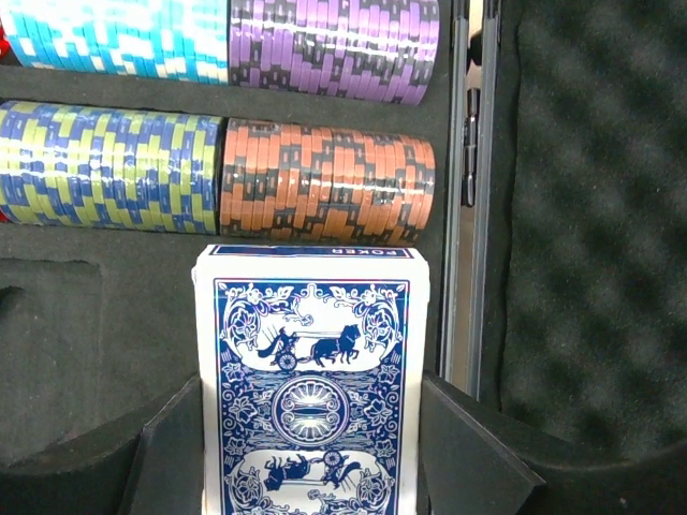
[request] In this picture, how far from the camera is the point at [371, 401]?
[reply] ~0.137 m.
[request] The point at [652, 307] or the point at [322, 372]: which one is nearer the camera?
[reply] The point at [322, 372].
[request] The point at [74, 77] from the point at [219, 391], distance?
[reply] ~0.113 m.
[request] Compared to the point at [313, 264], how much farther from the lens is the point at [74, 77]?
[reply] ~0.020 m.
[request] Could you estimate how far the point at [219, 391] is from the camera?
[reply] ~0.133 m.
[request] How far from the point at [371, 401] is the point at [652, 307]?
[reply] ~0.098 m.
